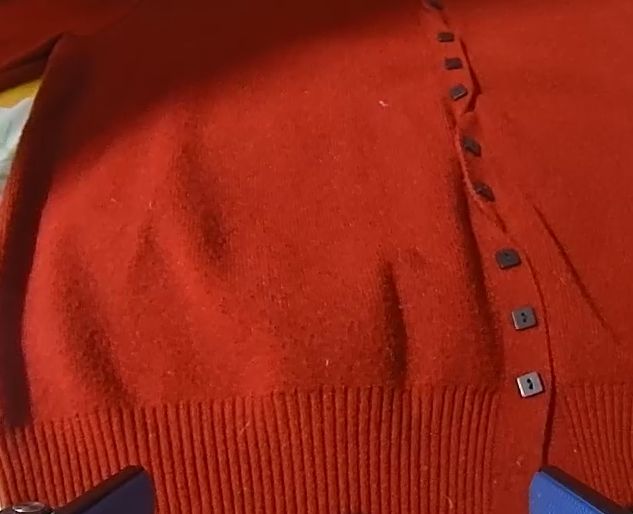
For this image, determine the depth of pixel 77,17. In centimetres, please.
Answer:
It's about 34.2 centimetres away.
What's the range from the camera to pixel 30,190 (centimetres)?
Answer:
About 26.1 centimetres from the camera.
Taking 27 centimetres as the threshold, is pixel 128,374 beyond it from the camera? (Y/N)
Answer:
N
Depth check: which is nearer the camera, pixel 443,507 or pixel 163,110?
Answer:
Pixel 443,507, it seems.
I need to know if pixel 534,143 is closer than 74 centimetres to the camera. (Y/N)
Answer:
Y
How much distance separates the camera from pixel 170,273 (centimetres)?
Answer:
23.7 centimetres from the camera.
